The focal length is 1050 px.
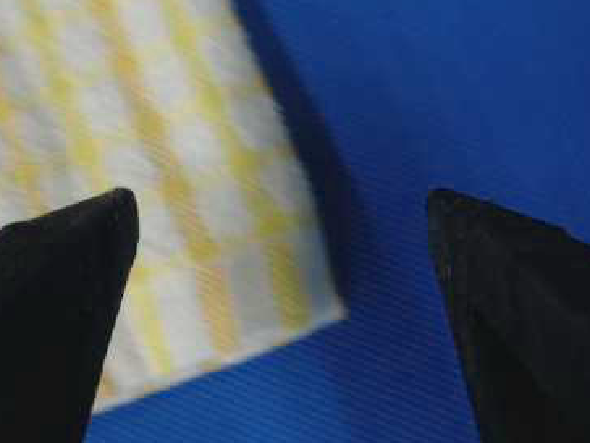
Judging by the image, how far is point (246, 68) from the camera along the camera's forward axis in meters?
0.20

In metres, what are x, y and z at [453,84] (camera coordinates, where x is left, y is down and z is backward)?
(-0.030, -0.026, -0.200)

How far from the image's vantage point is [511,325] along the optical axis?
0.12 m

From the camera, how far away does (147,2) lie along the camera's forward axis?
0.20 metres

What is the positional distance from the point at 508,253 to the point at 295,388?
0.297 ft

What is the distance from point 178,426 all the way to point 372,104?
0.07 m

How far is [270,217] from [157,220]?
0.02 metres

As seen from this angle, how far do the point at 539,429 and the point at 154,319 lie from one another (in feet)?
0.29

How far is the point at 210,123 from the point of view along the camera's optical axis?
19.7cm

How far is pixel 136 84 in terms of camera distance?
7.92 inches

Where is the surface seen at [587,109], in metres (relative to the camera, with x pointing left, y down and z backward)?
(-0.055, -0.021, -0.195)

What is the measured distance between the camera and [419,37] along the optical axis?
0.662 ft

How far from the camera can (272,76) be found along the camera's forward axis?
206mm

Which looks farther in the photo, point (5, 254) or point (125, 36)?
point (125, 36)

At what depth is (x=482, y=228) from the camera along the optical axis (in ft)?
0.43

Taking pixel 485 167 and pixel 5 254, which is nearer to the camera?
pixel 5 254

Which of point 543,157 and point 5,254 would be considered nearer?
point 5,254

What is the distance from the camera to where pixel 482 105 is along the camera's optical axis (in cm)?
19.9

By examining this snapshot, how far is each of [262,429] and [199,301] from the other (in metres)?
0.03

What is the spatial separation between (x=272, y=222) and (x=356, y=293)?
22 millimetres

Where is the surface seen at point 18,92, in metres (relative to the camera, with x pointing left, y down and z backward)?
(0.055, -0.026, -0.208)
